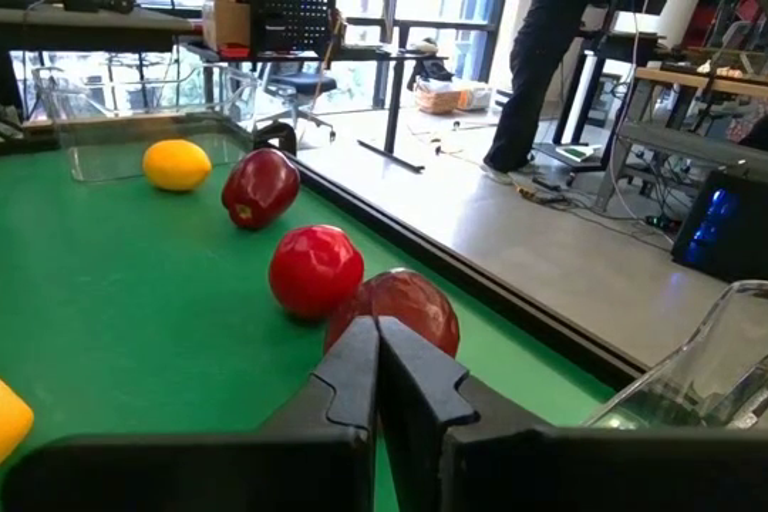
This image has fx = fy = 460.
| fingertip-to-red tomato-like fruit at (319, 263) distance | 21 centimetres |
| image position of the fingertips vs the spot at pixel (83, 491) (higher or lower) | higher |
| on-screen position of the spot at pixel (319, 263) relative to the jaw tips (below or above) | above |
